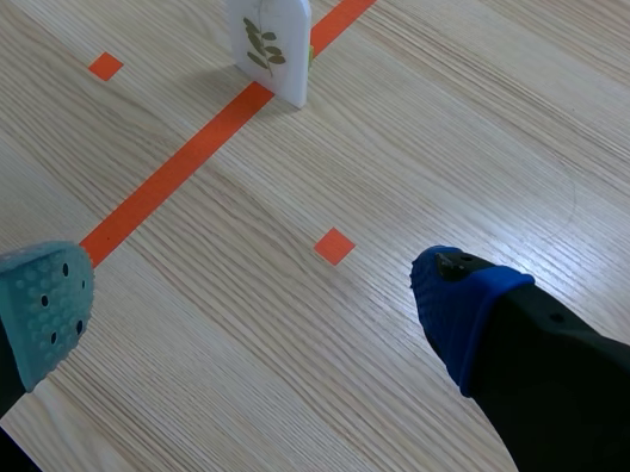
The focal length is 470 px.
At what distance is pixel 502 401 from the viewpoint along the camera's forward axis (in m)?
0.09

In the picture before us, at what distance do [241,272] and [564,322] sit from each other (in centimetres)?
23.2

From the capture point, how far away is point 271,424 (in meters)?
0.26

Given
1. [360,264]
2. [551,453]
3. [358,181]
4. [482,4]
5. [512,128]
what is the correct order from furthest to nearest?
[482,4], [512,128], [358,181], [360,264], [551,453]

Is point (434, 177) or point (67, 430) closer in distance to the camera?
point (67, 430)

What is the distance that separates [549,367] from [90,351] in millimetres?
265

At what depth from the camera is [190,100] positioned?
0.34m

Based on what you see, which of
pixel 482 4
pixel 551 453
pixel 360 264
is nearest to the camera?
pixel 551 453

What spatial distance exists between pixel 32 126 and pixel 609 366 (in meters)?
0.37

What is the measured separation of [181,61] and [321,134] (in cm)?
12.3

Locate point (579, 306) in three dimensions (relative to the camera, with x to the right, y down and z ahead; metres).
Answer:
(0.170, 0.046, 0.303)

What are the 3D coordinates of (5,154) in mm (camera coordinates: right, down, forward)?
(-217, -57, 317)

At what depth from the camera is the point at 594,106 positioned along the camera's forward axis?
0.36 m

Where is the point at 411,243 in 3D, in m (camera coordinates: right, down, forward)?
(0.063, 0.005, 0.312)

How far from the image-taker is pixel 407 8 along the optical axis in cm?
38.9

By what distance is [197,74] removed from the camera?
1.154 ft

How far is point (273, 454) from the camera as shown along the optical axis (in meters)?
0.26

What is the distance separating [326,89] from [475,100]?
113 millimetres

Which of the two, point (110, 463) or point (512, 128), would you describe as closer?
point (110, 463)

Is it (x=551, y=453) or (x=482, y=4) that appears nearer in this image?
(x=551, y=453)

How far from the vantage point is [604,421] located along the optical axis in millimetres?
69

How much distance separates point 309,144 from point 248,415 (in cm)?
18.6

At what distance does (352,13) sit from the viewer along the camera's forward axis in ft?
1.26
